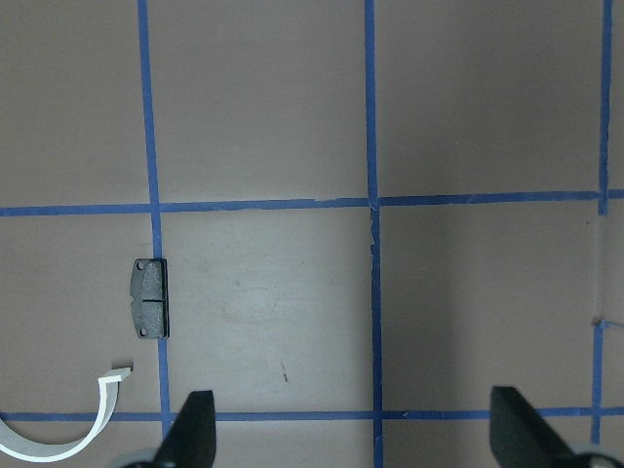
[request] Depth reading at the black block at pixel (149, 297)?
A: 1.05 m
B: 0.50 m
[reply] B: 0.50 m
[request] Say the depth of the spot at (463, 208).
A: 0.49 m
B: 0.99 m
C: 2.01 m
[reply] A: 0.49 m
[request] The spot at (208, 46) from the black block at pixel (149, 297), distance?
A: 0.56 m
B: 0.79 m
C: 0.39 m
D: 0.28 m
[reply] D: 0.28 m
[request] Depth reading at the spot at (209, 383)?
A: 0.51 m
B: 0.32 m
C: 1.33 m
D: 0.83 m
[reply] A: 0.51 m
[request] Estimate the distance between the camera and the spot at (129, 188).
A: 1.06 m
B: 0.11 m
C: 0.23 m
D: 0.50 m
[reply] D: 0.50 m
